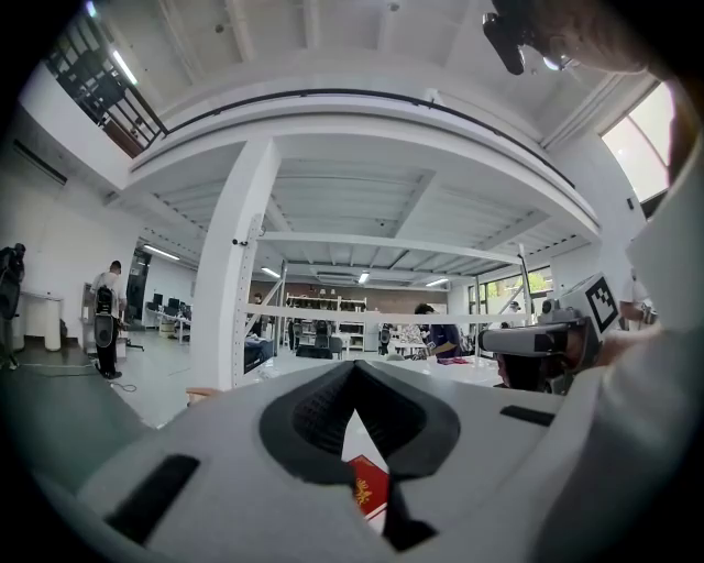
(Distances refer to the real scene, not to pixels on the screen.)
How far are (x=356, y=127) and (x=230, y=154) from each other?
107.7 cm

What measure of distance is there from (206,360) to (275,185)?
199.2 centimetres

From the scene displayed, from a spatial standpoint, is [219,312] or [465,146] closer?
[219,312]

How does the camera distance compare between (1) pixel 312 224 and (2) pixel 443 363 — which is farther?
(1) pixel 312 224

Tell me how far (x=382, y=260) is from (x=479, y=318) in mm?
801

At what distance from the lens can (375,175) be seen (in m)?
1.68

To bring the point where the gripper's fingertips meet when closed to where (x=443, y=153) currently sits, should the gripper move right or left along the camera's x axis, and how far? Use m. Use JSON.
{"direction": "right", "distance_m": 0.712}

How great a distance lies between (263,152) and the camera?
0.90 metres

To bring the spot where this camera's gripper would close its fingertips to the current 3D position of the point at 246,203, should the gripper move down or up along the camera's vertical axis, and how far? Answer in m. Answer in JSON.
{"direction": "up", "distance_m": 0.503}

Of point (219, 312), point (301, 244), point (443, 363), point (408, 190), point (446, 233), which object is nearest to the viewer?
point (219, 312)

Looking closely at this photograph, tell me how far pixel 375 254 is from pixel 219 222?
102.5 cm

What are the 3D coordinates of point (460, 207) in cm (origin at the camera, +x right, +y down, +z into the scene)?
(153.9, -102.8, 198.9)

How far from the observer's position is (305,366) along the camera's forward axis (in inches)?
43.79

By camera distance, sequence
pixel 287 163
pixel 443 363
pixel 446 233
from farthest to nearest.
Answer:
1. pixel 446 233
2. pixel 287 163
3. pixel 443 363

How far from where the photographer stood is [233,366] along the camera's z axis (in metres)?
0.76

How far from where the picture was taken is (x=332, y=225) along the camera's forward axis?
2883 mm

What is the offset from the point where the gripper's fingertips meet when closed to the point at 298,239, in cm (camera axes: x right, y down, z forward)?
(-30.5, -28.3, 78.6)

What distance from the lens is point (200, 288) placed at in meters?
0.71

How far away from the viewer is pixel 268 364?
1041 mm

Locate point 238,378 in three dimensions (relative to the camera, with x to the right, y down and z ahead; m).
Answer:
(-0.647, 0.568, 0.756)

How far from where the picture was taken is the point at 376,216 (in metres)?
2.51

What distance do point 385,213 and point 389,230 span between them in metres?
0.56

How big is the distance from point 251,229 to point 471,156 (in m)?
1.73

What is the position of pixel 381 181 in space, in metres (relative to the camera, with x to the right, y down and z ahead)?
(0.350, -1.153, 1.769)

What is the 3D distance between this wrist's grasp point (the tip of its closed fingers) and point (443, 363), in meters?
1.54

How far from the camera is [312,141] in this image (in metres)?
1.01

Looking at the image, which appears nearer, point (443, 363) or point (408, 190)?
point (443, 363)
